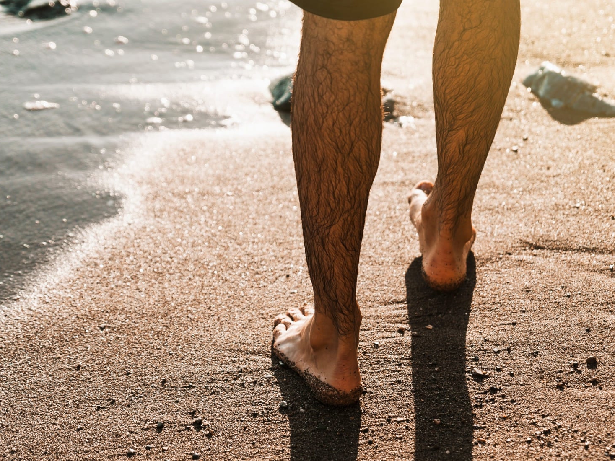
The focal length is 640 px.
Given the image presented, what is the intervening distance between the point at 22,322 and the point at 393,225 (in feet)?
4.01

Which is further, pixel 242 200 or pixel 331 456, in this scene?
pixel 242 200

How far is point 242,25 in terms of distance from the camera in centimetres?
408

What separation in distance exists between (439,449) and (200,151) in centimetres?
175

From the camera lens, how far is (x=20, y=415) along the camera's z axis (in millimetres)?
1594

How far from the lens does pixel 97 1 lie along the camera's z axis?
14.6 ft

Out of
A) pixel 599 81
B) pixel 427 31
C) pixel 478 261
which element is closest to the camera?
pixel 478 261

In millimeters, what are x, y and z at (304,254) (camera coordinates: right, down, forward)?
(-10, 80, 2155)

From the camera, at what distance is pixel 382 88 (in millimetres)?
3172

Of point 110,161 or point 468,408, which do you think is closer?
point 468,408

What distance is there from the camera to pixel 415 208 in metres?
2.13

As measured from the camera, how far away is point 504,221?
220 cm

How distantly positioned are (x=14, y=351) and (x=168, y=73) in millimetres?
2071

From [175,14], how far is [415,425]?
3.50m

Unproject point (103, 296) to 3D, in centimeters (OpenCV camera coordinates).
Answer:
(-62, 20, 200)

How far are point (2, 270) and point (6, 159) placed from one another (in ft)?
2.61

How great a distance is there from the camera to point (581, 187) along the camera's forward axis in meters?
2.33

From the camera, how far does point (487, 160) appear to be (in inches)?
99.8

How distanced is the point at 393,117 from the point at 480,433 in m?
1.78

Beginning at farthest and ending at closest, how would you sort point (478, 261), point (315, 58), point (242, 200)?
1. point (242, 200)
2. point (478, 261)
3. point (315, 58)

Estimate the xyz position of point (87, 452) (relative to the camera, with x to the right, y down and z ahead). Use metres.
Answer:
(-0.50, 0.51, 1.49)

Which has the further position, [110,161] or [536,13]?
[536,13]

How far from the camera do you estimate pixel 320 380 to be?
1.57 m
